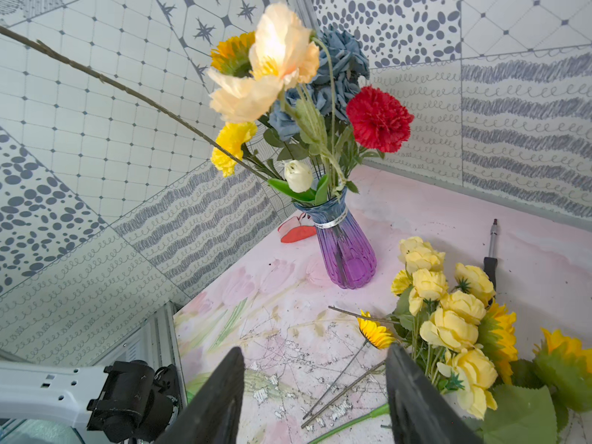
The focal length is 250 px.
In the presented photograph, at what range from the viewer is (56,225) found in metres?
0.561

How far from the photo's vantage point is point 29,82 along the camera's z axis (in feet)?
1.541

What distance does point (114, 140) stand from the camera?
0.556 m

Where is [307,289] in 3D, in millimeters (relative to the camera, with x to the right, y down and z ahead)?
(27, 141, 560)

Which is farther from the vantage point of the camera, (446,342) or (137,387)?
(137,387)

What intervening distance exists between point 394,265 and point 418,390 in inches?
18.42

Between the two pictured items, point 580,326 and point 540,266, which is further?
point 540,266

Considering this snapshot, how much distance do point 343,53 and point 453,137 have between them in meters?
0.350

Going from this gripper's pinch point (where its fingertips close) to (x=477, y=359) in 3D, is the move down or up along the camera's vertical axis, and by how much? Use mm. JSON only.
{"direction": "down", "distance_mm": 86}

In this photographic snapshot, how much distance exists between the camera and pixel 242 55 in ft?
1.202

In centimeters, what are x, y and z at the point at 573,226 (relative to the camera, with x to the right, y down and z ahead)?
(49.3, 0.8, 40.9)

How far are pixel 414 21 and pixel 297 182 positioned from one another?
40.1 centimetres

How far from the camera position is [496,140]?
0.457 m

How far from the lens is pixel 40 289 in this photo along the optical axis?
590 millimetres

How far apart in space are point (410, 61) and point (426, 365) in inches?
21.07

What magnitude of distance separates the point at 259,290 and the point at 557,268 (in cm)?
57.3

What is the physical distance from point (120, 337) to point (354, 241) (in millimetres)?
696

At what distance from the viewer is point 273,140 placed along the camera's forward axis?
0.424m

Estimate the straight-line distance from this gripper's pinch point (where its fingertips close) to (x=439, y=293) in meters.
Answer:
0.285

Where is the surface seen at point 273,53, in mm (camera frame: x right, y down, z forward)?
(-13, -90, 142)

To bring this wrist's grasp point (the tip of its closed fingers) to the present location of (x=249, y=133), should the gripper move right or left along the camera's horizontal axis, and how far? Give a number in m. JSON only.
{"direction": "left", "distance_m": 0.067}

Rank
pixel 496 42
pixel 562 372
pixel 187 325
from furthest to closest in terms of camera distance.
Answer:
pixel 187 325, pixel 496 42, pixel 562 372

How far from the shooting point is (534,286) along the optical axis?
1.209 feet

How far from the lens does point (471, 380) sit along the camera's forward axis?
0.803ft

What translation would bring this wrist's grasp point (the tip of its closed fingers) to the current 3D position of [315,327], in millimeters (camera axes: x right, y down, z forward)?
(33, 143, 392)

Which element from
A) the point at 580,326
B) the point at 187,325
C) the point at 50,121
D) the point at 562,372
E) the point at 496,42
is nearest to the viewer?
the point at 562,372

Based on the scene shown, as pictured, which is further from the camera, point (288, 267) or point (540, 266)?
point (288, 267)
